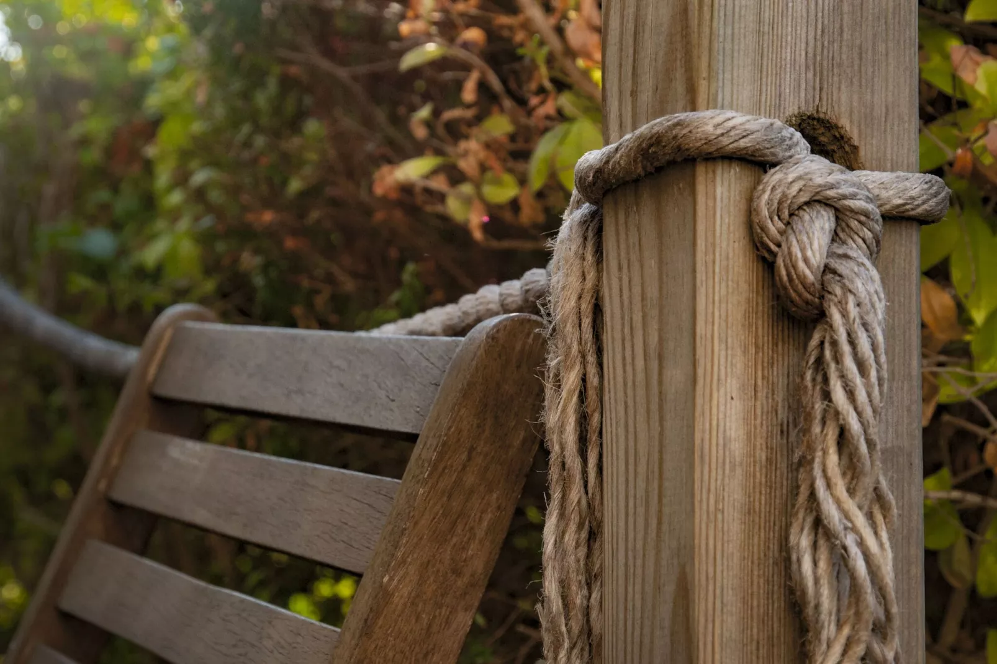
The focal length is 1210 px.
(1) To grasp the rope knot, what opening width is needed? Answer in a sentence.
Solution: The rope knot has a width of 2.4 inches.
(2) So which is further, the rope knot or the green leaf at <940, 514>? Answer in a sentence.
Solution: When the rope knot and the green leaf at <940, 514> are compared by camera distance, the farther is the green leaf.
